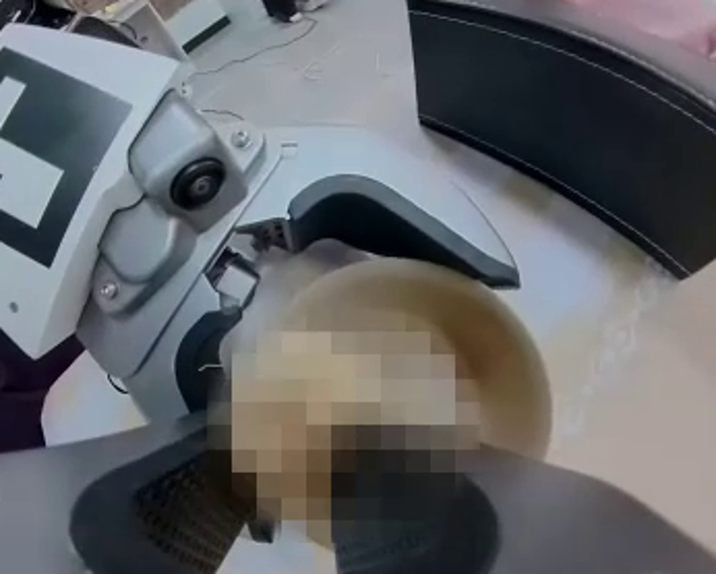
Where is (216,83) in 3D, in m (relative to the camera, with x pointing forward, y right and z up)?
(1.727, -0.930, 1.398)

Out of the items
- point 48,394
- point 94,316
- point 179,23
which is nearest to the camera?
point 94,316

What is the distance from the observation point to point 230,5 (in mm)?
1927

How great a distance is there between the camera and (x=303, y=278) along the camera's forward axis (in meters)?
0.193

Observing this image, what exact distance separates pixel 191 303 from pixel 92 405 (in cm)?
20.1

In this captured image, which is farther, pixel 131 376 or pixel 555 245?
pixel 555 245

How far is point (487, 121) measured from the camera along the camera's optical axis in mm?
174

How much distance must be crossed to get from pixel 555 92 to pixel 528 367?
12.8 cm

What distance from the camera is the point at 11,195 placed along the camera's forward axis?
0.050 meters

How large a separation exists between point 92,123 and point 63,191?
0.067 feet

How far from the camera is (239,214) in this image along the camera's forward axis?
0.320 feet

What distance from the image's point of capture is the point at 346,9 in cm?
172.9

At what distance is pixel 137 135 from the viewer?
64 mm

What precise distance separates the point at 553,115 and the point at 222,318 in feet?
0.601

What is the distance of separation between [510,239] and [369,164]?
0.367 ft

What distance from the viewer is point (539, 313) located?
0.534 ft

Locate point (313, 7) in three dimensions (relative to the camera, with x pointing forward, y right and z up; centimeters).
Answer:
(179.6, -24.3, 207.5)

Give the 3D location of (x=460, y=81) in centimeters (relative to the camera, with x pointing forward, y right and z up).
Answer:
(16.1, 6.4, 11.7)

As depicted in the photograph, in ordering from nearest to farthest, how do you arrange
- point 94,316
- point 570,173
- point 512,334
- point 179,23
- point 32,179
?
1. point 32,179
2. point 94,316
3. point 512,334
4. point 570,173
5. point 179,23

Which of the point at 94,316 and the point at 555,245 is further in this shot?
the point at 555,245

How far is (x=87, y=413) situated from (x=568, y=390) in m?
0.326

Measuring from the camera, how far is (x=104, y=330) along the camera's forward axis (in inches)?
3.38

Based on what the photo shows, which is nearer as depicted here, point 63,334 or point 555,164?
point 63,334
